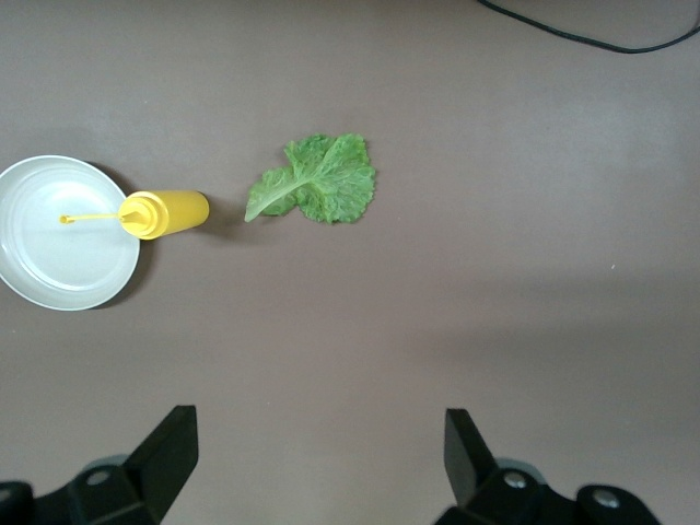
Give me the fingertip distance to the green lettuce leaf at (326, 179).

Distance is 0.397 meters.

